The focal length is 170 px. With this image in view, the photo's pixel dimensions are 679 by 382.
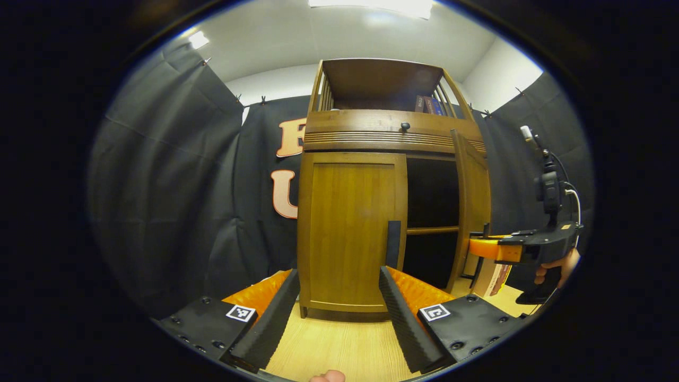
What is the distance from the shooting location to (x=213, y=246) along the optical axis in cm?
74.6

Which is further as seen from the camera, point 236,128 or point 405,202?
point 236,128

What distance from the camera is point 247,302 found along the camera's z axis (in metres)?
0.075

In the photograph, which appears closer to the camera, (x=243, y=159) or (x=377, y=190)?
(x=377, y=190)

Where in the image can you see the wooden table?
[339,345]

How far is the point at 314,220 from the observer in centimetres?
43.5

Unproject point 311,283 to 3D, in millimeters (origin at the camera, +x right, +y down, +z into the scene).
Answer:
(-79, 291, 424)

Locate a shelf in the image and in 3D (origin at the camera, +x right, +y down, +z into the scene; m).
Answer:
(432,230), at (0.253, 0.111, 0.397)

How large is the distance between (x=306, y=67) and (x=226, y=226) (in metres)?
1.591

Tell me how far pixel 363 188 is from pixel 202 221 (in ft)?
2.927

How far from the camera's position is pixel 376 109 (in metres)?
0.823

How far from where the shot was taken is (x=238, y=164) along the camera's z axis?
0.995 meters

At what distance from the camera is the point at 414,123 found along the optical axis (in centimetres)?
42.1

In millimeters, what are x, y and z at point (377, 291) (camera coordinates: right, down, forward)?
(112, 311, 399)

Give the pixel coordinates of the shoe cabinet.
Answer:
(371, 138)

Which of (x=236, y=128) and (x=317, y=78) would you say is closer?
(x=317, y=78)

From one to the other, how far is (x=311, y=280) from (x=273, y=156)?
87.0 centimetres

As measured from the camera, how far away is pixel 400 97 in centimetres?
76.3

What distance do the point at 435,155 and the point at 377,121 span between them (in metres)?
0.198

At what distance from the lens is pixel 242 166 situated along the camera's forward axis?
1.000 meters
